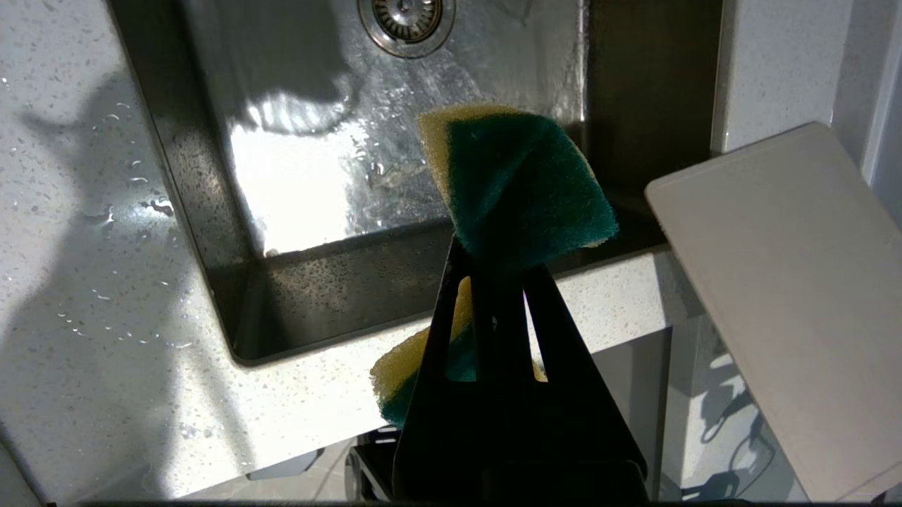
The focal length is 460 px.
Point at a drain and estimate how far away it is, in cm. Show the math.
Location: (405, 23)
Opposite edges: (366, 28), (450, 28)
Span in pixels = 450 - 366 = 84 px
Actual span ~ 10.1 cm
Depth = focal length * actual span / span in pixels = 460 * 10.1 / 84 = 55.3 cm
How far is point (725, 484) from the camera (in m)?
0.688
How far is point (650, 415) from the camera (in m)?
0.666
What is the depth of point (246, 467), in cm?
39.5
